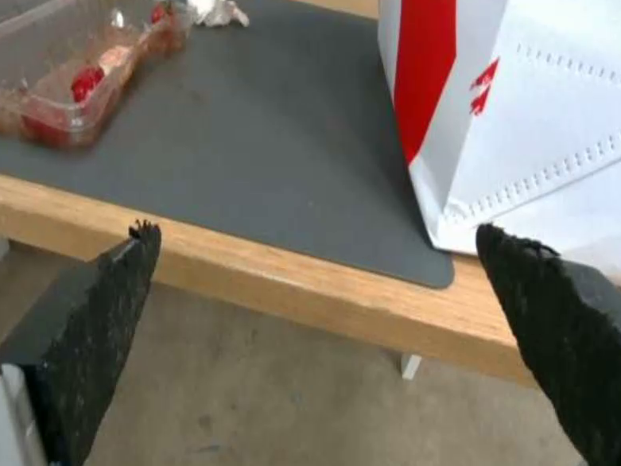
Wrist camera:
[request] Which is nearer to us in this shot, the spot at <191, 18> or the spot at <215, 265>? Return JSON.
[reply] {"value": "spot at <215, 265>"}
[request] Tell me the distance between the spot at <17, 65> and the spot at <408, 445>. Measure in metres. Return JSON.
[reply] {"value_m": 1.049}
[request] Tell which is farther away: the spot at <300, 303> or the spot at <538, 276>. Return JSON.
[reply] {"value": "spot at <300, 303>"}
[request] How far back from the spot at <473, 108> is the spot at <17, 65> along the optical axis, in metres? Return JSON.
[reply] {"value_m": 0.053}
